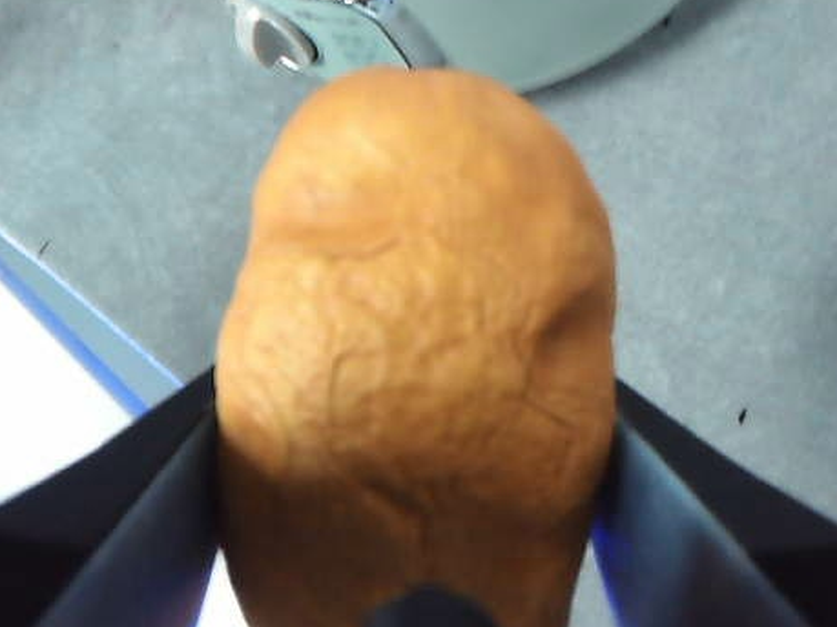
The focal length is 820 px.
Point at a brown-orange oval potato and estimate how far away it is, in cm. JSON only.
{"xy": [418, 385], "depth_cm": 8.9}
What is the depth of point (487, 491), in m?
0.091
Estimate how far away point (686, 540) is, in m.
0.092
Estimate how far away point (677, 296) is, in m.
0.326
